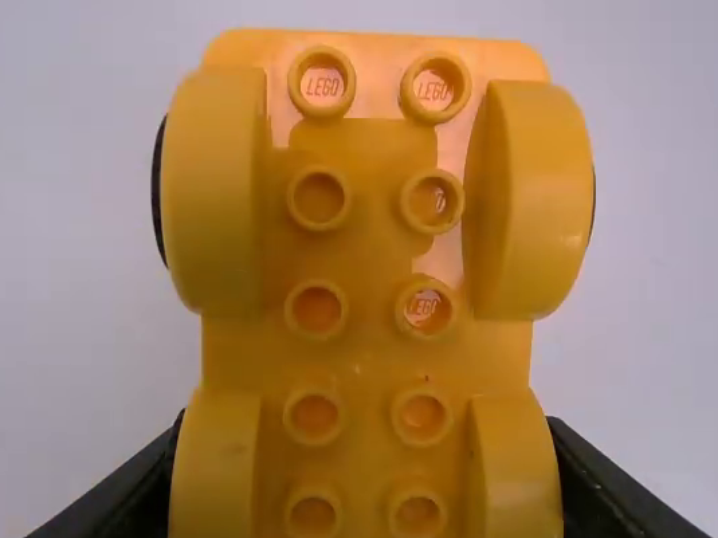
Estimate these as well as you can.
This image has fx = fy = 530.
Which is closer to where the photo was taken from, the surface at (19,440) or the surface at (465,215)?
Looks like the surface at (465,215).

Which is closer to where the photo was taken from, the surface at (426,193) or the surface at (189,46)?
Looks like the surface at (426,193).

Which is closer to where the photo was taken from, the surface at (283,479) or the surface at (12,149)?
Looks like the surface at (283,479).

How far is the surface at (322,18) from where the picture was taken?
Depth: 22.0cm.

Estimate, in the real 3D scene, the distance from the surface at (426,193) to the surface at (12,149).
I'd say 22.2cm.

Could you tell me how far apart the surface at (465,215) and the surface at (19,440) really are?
~23.7cm

